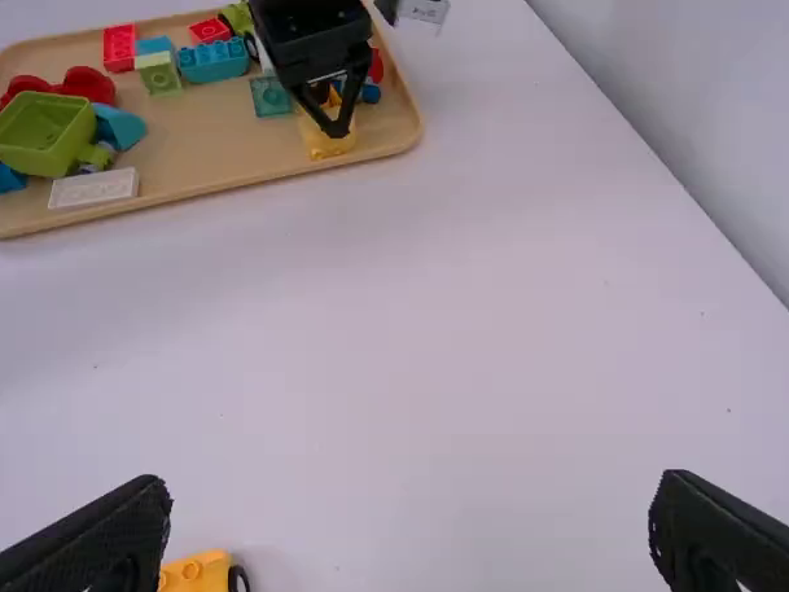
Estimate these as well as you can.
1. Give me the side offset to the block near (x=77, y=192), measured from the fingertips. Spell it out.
Left twenty-seven centimetres.
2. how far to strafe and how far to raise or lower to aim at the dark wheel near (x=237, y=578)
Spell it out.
Left nine centimetres and down seventeen centimetres.
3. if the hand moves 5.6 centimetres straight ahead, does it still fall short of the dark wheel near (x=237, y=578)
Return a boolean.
True
